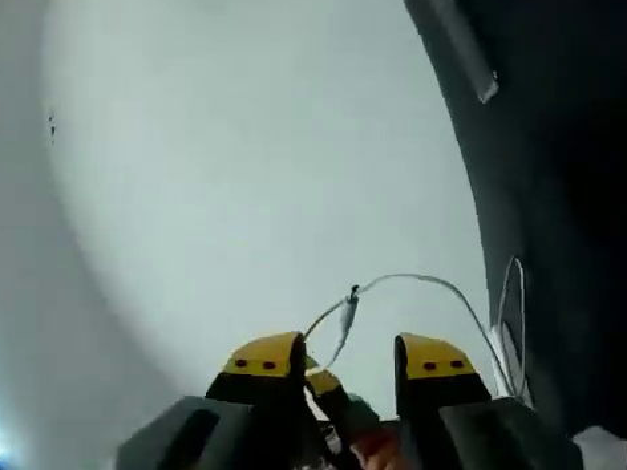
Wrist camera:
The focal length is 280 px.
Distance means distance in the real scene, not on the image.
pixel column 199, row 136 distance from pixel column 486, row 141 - 648 mm
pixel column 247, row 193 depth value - 673 mm
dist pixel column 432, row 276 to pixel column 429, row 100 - 400 mm
